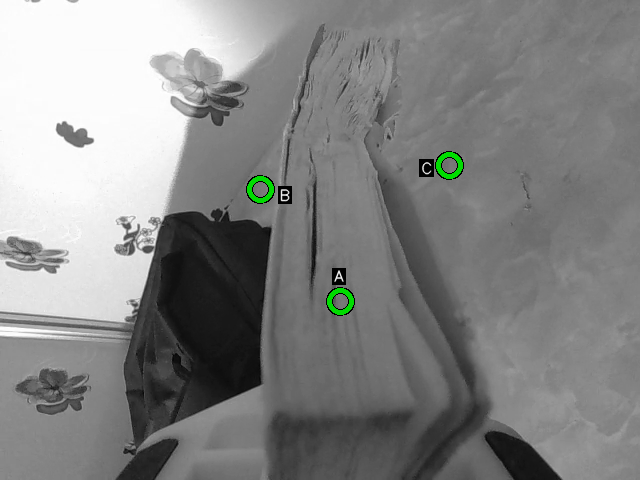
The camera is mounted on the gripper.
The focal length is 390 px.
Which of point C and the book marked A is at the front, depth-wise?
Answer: The book marked A is the nearer one.
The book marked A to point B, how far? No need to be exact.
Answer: Around 49 centimetres.
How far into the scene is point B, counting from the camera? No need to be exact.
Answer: Around 53 centimetres.
